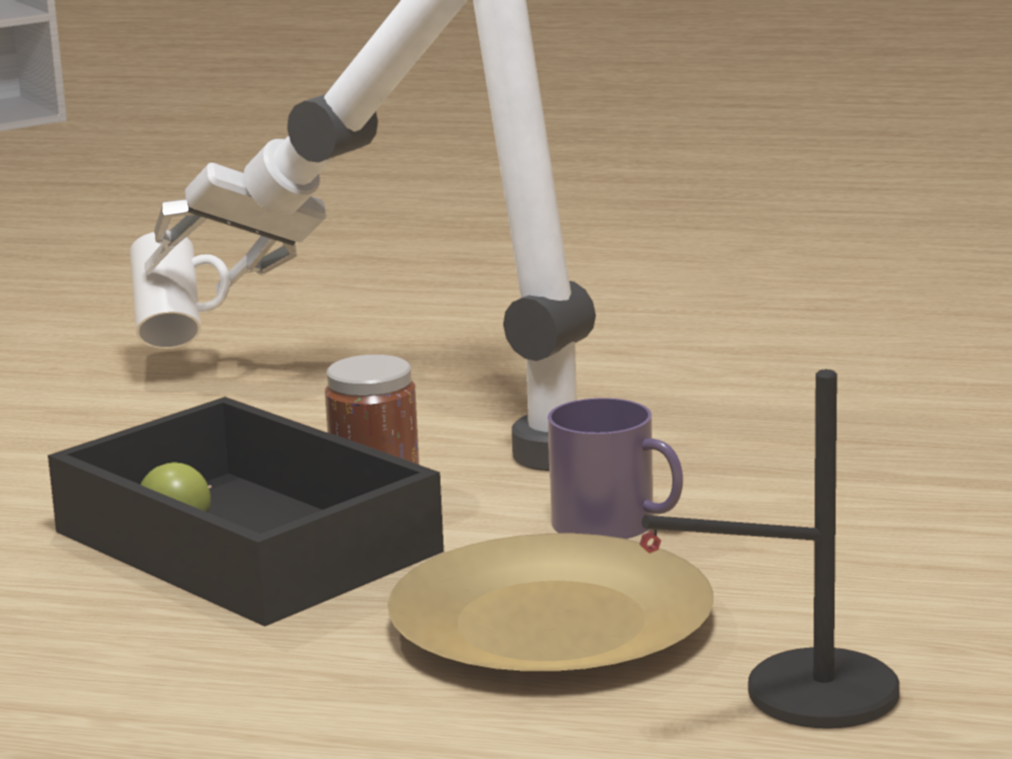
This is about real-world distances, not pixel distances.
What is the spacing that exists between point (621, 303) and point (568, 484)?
68.3 cm

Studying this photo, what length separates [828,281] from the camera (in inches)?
107.42

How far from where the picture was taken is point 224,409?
2.183 m

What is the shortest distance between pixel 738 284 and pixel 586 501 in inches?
30.49

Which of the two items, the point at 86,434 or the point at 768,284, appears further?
the point at 768,284

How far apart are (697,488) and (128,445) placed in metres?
0.522

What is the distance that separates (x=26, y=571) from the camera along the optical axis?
2.012 metres

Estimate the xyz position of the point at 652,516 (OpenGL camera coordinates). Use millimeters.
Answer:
(103, -96, -1622)

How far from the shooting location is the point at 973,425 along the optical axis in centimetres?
226.2

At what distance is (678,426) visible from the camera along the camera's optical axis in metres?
2.290

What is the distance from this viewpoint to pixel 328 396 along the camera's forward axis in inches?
82.53

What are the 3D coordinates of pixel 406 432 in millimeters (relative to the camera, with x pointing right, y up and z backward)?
(-90, -48, -2102)

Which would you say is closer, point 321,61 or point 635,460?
point 635,460

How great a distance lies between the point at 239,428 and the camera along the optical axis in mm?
2174

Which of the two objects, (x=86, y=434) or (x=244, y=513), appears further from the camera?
(x=86, y=434)

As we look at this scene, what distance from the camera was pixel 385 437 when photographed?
2.089 metres

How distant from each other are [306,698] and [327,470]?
362 millimetres

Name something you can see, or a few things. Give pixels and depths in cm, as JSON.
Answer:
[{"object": "mug", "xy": [171, 294], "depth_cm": 241.0}]
